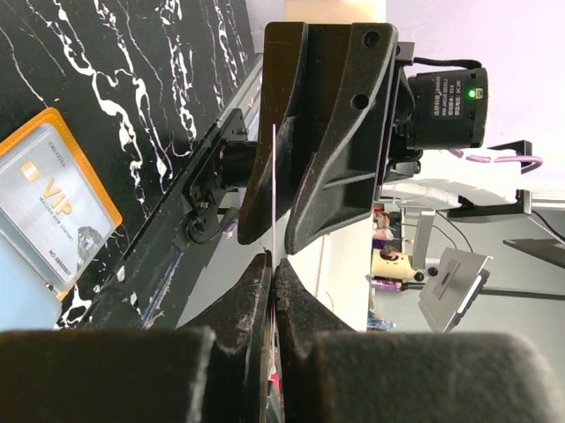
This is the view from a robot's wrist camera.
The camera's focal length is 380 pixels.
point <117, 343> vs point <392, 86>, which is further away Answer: Point <392, 86>
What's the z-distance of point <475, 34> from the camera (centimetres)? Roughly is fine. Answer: 59 cm
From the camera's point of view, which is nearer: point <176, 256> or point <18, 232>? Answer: Point <18, 232>
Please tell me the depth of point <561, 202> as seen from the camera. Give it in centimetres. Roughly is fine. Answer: 75 cm
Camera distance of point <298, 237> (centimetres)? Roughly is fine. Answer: 16 cm
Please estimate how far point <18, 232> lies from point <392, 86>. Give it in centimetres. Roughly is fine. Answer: 23 cm
